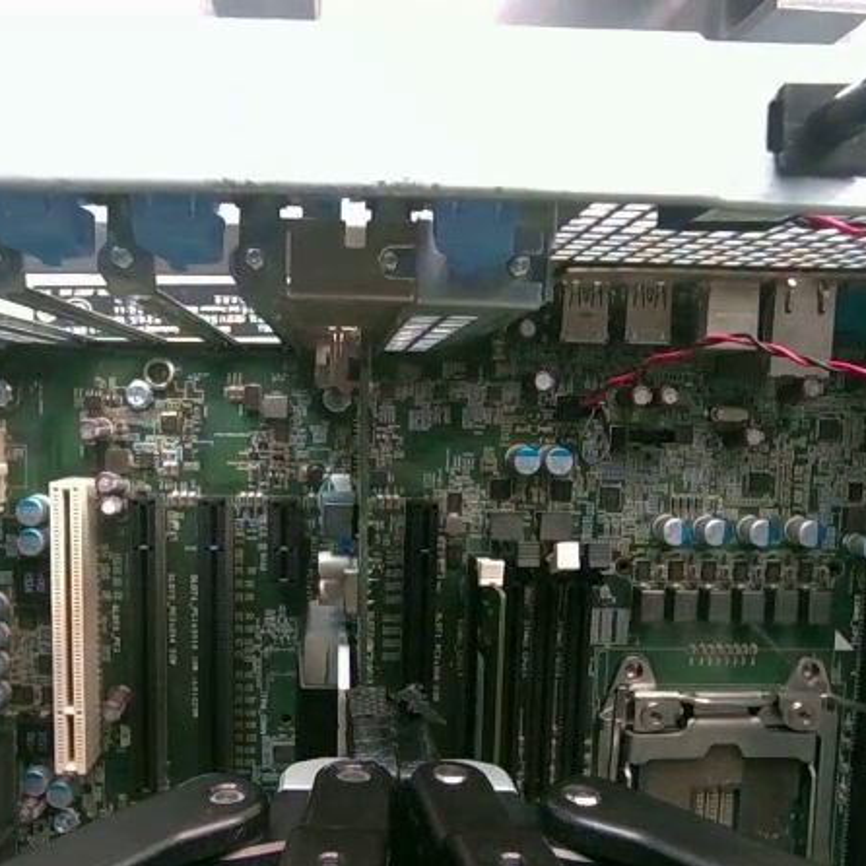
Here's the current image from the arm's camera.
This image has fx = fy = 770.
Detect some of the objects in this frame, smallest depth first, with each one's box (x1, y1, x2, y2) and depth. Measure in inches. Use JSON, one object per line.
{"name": "blue plastic clip", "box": [130, 194, 225, 270], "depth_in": 4.2}
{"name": "blue plastic clip", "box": [433, 200, 518, 278], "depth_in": 4.2}
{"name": "white PCI slot", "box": [49, 478, 101, 775], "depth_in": 8.6}
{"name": "blue capacitor", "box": [14, 493, 50, 528], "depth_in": 8.7}
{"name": "blue capacitor", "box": [544, 445, 577, 478], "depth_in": 8.8}
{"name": "black RAM slot", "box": [130, 497, 171, 792], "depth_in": 8.8}
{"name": "blue capacitor", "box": [17, 528, 49, 557], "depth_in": 8.8}
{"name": "black RAM slot", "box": [402, 501, 439, 691], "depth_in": 8.9}
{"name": "black RAM slot", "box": [196, 499, 235, 773], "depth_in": 9.0}
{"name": "black RAM slot", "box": [548, 577, 592, 783], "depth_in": 9.2}

